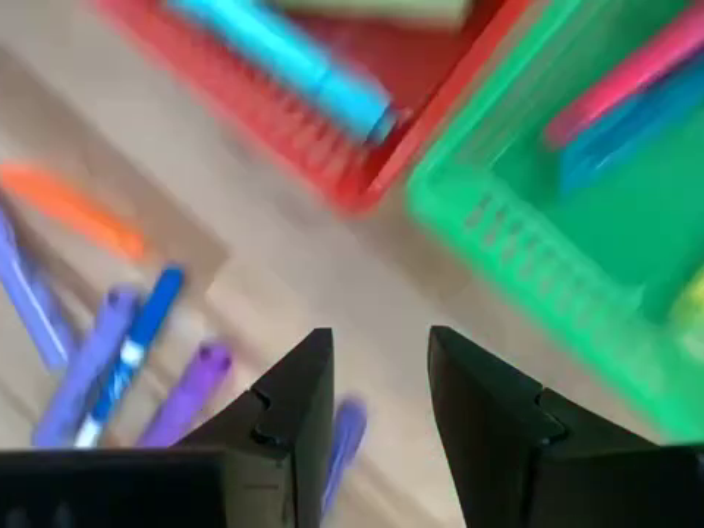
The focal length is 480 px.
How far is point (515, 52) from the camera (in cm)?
11.5
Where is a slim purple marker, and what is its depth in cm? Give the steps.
Position in the image: (206, 373)
Edge pixels: (172, 389), (201, 408)
Size in pixels = √((201 − 172)² + (408 − 389)²) = 35 px
Real size ≈ 1.8 cm
Depth = focal length × real size ÷ size in pixels = 480 × 1.8 ÷ 35 = 24.7 cm
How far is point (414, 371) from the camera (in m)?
0.202
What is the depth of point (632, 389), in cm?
12.4
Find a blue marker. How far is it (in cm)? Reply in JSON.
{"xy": [150, 317], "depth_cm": 23.0}
